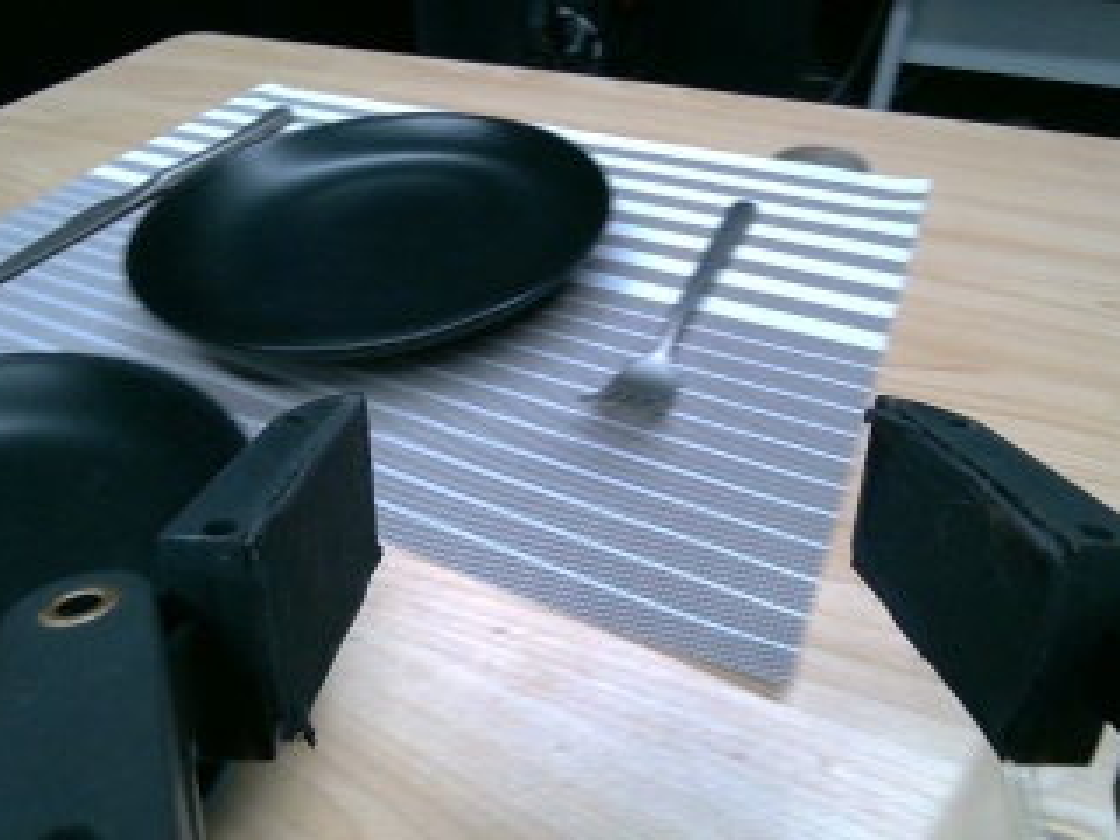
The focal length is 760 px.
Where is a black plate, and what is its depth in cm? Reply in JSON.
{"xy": [372, 236], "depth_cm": 35.2}
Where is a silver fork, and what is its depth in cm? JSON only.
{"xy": [635, 397], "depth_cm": 27.0}
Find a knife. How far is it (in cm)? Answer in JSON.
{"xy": [106, 218], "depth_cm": 39.4}
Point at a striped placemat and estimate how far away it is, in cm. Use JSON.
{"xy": [656, 526], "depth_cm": 23.2}
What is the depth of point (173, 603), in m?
0.07
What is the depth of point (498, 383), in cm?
28.5
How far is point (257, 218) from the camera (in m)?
0.37
